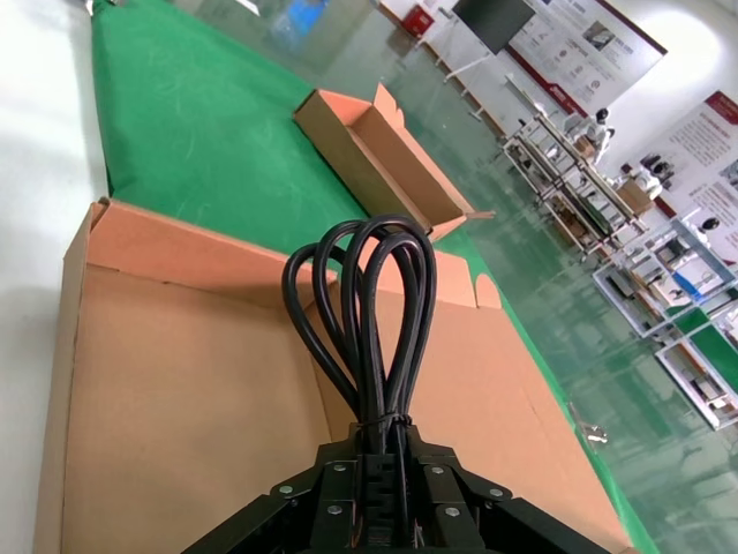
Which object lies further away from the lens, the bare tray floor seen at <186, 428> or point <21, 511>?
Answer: the bare tray floor seen at <186, 428>
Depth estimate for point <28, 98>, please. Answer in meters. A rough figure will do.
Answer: 0.33 meters
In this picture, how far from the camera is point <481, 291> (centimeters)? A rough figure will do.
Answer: 48 centimeters
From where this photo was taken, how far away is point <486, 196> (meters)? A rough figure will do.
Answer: 3.99 meters
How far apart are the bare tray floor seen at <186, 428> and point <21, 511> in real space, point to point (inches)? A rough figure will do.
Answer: 3 inches
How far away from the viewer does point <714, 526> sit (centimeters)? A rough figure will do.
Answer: 266 centimeters
